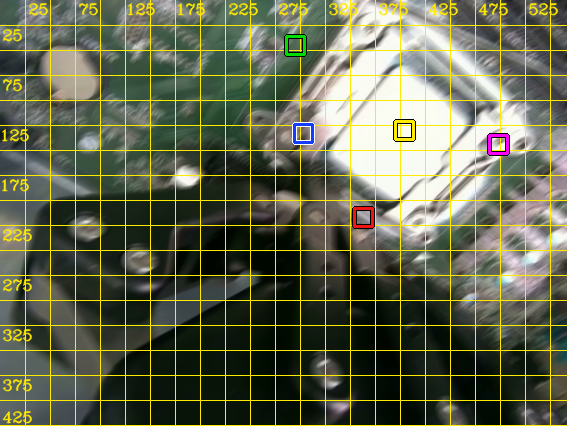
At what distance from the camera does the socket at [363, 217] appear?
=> 16.6 centimeters
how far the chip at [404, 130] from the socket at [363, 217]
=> 4.4 centimeters
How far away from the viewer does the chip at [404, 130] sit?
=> 14.0 centimeters
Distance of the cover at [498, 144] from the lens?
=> 14.4 centimeters
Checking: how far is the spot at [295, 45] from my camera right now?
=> 13.3 centimeters
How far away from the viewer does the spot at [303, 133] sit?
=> 14.4 centimeters
